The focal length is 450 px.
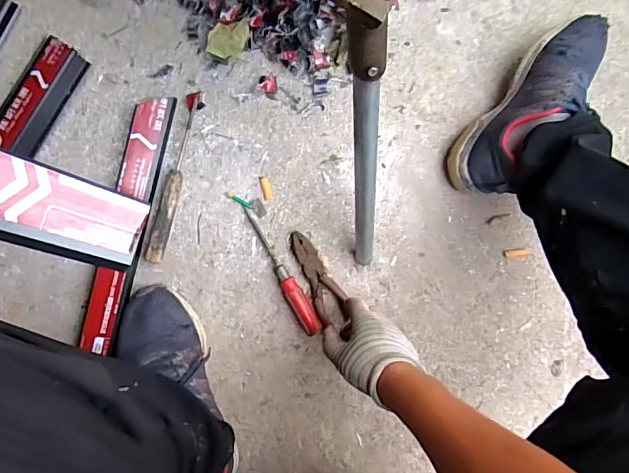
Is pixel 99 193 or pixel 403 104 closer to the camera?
pixel 99 193

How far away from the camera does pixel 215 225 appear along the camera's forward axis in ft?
2.07

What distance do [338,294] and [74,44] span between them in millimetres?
488

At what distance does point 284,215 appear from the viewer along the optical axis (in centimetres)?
64.3

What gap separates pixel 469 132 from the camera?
641 millimetres

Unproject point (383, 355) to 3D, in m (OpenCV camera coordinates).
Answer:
(0.073, 0.127, 0.481)

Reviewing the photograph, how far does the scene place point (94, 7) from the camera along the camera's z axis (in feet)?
1.98

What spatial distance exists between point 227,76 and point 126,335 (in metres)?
0.38

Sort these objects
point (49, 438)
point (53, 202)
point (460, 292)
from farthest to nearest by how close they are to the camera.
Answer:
point (460, 292) → point (53, 202) → point (49, 438)

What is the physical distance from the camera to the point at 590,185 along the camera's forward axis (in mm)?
487

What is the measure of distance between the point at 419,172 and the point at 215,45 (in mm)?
340

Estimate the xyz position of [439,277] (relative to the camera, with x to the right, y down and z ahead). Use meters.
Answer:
(0.187, 0.061, 0.674)

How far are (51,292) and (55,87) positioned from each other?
0.875ft

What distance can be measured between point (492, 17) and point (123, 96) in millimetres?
551

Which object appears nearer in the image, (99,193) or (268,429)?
(99,193)

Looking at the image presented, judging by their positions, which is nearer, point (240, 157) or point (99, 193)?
point (99, 193)

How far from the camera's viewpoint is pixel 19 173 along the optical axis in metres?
0.25

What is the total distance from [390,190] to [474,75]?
217 millimetres

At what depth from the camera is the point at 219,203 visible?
2.073 ft

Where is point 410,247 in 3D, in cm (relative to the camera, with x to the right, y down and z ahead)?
(14.1, 1.6, 66.6)

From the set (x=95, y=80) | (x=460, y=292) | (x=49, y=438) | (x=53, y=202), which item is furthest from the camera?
(x=460, y=292)

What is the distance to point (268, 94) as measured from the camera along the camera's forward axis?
630mm

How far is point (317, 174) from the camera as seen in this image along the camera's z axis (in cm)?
64.9
